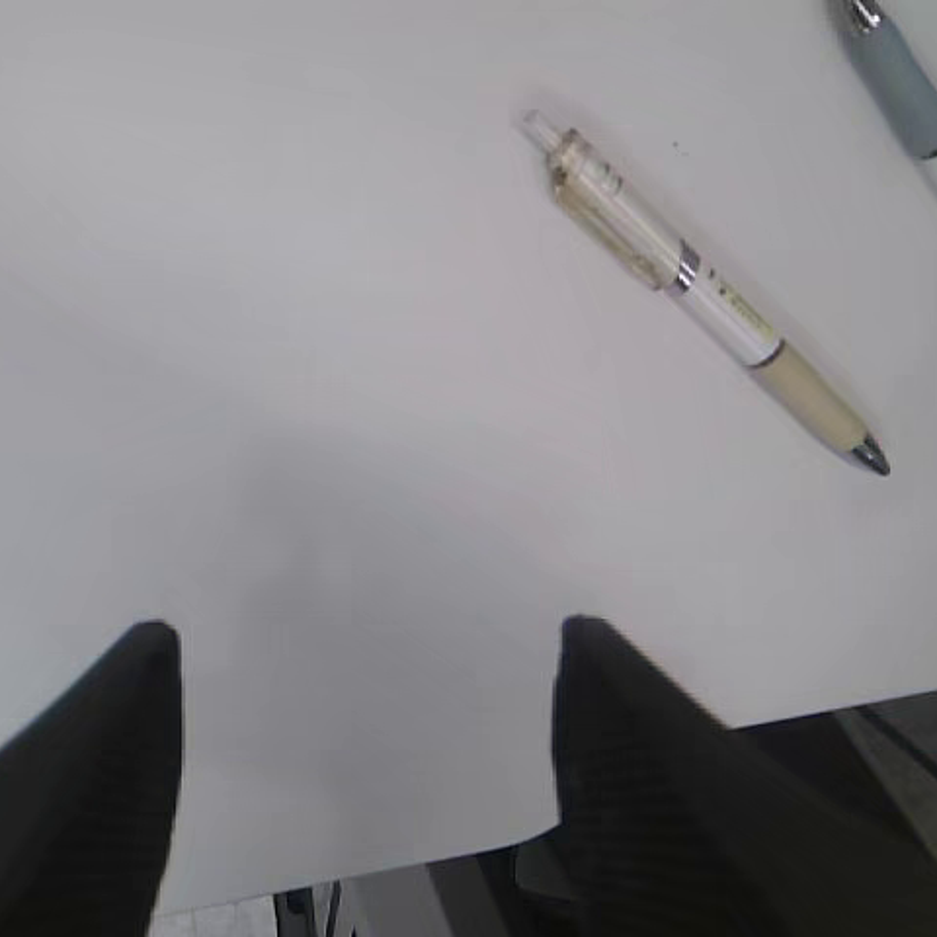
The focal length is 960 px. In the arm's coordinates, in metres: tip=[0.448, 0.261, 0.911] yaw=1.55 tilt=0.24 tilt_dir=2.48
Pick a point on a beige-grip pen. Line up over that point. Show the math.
Beige-grip pen: at (592, 190)
Where the gripper would land: (284, 456)
Error right in the picture ~ 0.082 m
Error up in the picture ~ 0.074 m
Picture right, in the arm's axes = (cos(yaw), sin(yaw)) = (cos(1.55), sin(1.55)) = (0.021, 1.000)
Picture up, in the arm's axes = (-sin(yaw), cos(yaw)) = (-1.000, 0.021)
Move = error right * picture right + error up * picture up = 0.082 * (0.021, 1.000) + 0.074 * (-1.000, 0.021) = (-0.072, 0.084) m
New position = tip + move = (0.448, 0.261) + (-0.072, 0.084) = (0.376, 0.345) m
Length of the move = sqrt((-0.072)**2 + 0.084**2) = 0.111 m
Already lined up (within 0.02 m)? 0.111 >= 0.02, so no
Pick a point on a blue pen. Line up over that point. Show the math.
Blue pen: at (895, 79)
Where the gripper would land: (284, 456)
Error right in the picture ~ 0.168 m
Error up in the picture ~ 0.105 m
Picture right, in the arm's axes = (cos(yaw), sin(yaw)) = (cos(1.55), sin(1.55)) = (0.021, 1.000)
Picture up, in the arm's axes = (-sin(yaw), cos(yaw)) = (-1.000, 0.021)
Move = error right * picture right + error up * picture up = 0.168 * (0.021, 1.000) + 0.105 * (-1.000, 0.021) = (-0.101, 0.170) m
New position = tip + move = (0.448, 0.261) + (-0.101, 0.170) = (0.347, 0.431) m
Length of the move = sqrt((-0.101)**2 + 0.170**2) = 0.198 m
Already lined up (within 0.02 m)? 0.198 >= 0.02, so no
